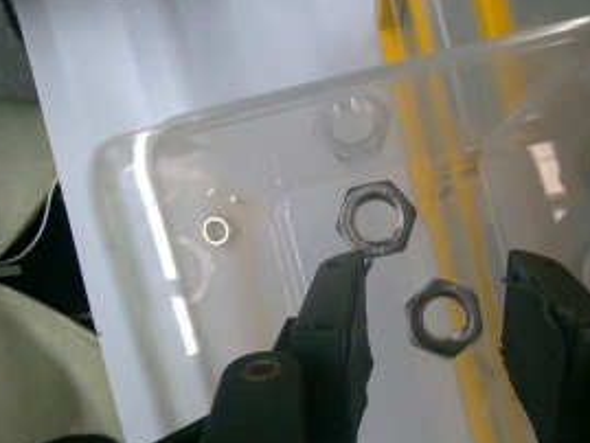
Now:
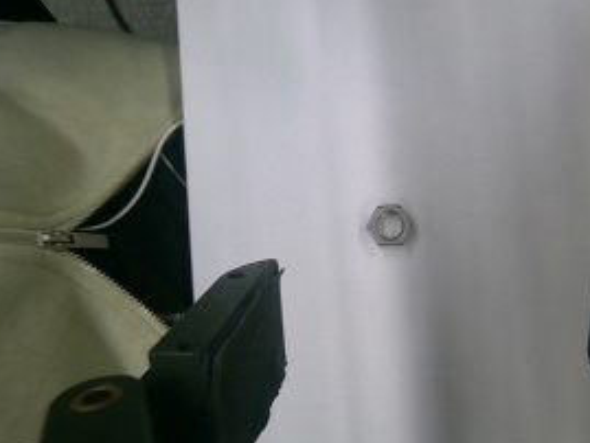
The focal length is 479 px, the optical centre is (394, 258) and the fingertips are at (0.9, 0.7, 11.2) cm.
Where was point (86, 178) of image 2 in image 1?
out of view
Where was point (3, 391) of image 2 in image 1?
out of view
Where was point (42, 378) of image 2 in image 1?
out of view
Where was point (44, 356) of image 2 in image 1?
out of view
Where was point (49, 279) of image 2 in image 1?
out of view
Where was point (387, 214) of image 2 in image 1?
[212, 223]
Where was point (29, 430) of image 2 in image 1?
out of view
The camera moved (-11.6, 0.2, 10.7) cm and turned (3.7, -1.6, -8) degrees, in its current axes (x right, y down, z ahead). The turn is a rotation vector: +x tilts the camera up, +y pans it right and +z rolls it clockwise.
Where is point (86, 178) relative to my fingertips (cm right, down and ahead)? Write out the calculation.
In image 1: out of view, so can't triangulate
Depth ≈ 26.9 cm
Right of the camera ≈ -17.5 cm
Down from the camera ≈ -4.5 cm
From the fingertips = (right, down, depth) - fingertips = (-17.5, -4.5, 26.9) - (0.9, 0.7, 11.2) = (-18.4, -5.2, 15.7) cm
Between the fingers? no
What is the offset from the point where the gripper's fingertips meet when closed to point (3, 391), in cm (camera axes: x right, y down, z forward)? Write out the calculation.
In image 1: out of view, so can't triangulate
Depth ≈ 21.4 cm
Right of the camera ≈ -17.7 cm
Down from the camera ≈ 6.0 cm
From the fingertips = (right, down, depth) - fingertips = (-17.7, 6.0, 21.4) - (0.9, 0.7, 11.2) = (-18.6, 5.3, 10.2) cm
Between the fingers? no
